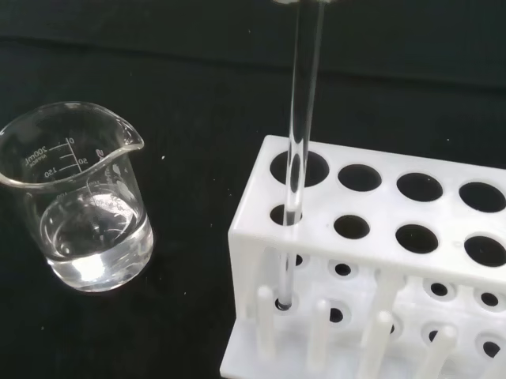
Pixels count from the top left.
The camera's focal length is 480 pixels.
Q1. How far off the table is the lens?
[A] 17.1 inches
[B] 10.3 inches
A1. [B] 10.3 inches

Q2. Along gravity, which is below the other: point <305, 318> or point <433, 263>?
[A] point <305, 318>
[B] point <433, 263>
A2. [A] point <305, 318>

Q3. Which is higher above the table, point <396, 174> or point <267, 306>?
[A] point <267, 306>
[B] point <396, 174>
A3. [B] point <396, 174>

